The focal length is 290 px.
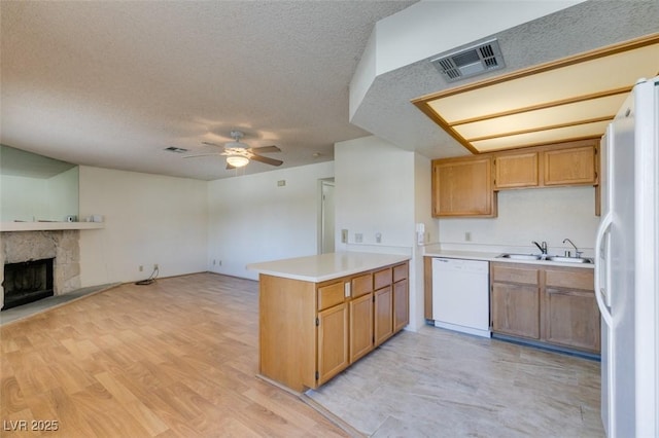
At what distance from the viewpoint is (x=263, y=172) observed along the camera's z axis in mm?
6309

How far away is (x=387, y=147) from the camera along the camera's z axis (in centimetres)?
362

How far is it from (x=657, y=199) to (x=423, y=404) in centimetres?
183

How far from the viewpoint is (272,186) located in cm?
618

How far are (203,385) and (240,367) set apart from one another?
355 mm

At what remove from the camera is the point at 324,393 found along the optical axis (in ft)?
7.18

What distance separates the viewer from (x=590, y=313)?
2691 mm

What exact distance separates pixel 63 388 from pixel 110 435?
3.01ft

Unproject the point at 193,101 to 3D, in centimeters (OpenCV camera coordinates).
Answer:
(-131, -113, 274)

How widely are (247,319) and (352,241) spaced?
1793 mm

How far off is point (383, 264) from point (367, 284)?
0.98 ft

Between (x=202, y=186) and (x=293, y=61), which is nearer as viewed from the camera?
(x=293, y=61)

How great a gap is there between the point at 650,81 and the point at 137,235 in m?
7.65

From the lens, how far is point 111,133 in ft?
12.1

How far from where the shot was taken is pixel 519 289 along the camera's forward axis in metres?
3.03

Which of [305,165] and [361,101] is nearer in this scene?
[361,101]

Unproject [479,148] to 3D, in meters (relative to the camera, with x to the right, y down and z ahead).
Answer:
(1.78, -0.84, 3.39)

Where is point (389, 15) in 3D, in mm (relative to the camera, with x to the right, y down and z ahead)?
(346, -1167, 1640)

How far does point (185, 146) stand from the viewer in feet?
14.1

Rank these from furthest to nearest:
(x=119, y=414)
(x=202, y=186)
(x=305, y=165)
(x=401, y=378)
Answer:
(x=202, y=186), (x=305, y=165), (x=401, y=378), (x=119, y=414)

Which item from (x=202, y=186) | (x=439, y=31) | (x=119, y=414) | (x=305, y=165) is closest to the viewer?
(x=439, y=31)

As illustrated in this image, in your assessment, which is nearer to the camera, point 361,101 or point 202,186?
point 361,101

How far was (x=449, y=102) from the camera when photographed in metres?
2.17
